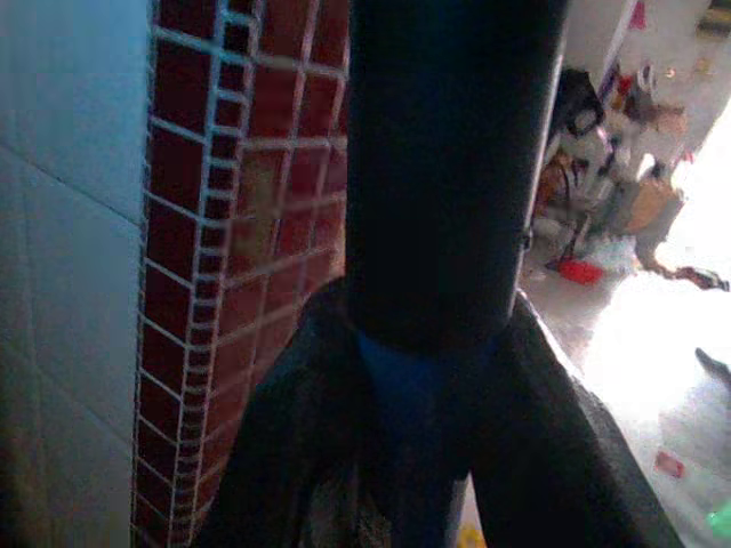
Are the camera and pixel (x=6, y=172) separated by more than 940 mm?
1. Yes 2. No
2
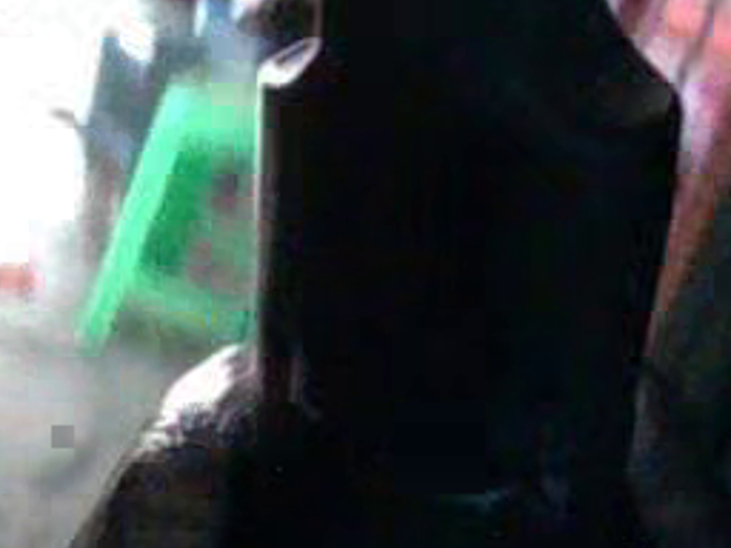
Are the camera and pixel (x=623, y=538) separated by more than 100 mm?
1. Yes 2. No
2
